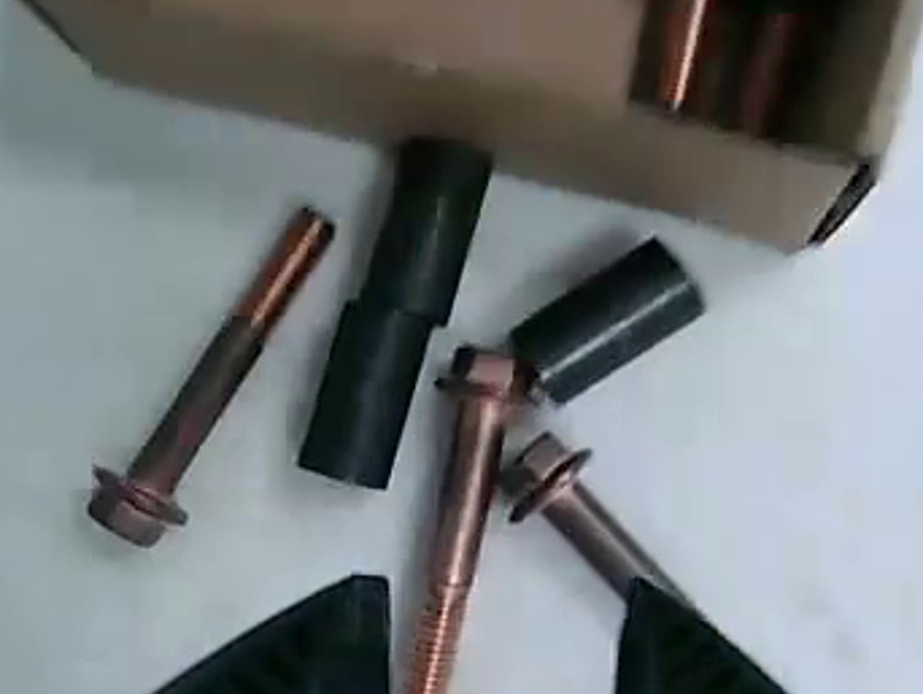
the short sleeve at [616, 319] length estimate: 3.3 centimeters
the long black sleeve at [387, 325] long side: 6.4 centimeters
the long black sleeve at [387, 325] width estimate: 1.6 centimeters
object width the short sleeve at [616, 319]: 1.6 centimeters
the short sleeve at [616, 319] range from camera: 21.3 centimeters
